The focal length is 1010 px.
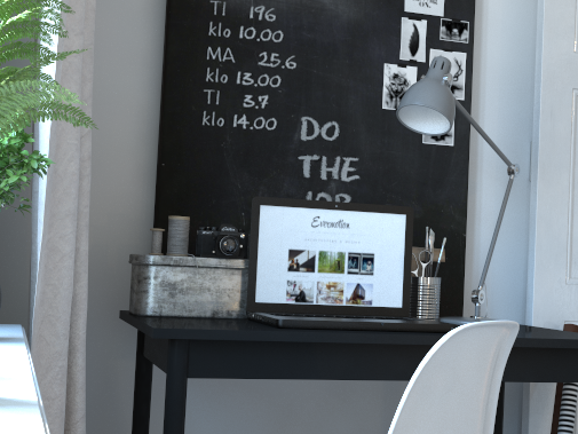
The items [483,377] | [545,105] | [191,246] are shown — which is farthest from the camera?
[545,105]

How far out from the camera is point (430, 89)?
8.43 feet

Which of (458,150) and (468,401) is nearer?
(468,401)

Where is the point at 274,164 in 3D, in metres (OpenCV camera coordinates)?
(-0.04, -0.15, 2.94)

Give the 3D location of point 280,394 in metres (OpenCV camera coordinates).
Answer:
(-0.02, 0.52, 2.99)

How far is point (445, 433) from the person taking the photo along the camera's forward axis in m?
1.73

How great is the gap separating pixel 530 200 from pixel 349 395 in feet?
2.64

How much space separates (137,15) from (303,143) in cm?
60

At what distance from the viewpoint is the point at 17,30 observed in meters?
1.06

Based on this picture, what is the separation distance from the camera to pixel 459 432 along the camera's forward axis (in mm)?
1764

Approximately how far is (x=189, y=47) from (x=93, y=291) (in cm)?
74

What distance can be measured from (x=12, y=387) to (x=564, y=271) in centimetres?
224

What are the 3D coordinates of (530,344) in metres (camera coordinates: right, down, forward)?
(0.56, 0.30, 2.35)

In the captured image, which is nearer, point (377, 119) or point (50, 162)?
point (50, 162)

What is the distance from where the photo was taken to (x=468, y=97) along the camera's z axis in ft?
10.2

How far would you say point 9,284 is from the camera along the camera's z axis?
2.80 metres

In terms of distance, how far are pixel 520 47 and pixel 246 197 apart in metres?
1.04

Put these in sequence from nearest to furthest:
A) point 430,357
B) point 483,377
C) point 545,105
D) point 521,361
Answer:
point 430,357 < point 483,377 < point 521,361 < point 545,105

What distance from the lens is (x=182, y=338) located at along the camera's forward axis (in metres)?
2.14

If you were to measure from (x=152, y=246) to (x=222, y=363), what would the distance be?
1.80 ft

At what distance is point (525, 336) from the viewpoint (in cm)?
242

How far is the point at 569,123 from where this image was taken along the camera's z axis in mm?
3095

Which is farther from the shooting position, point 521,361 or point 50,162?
point 521,361
